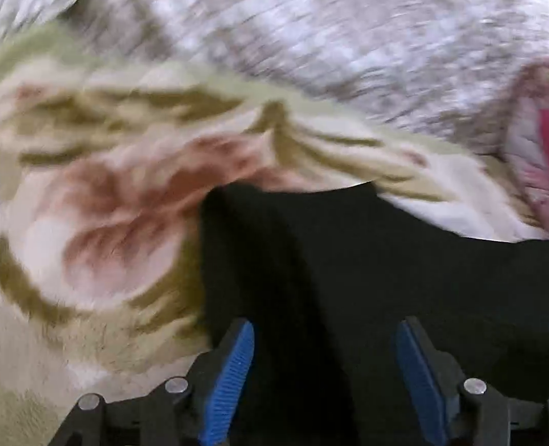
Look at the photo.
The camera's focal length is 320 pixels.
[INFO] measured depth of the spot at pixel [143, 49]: 40cm
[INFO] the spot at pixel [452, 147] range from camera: 48cm
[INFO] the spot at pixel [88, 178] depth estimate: 21cm
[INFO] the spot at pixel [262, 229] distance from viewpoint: 19cm
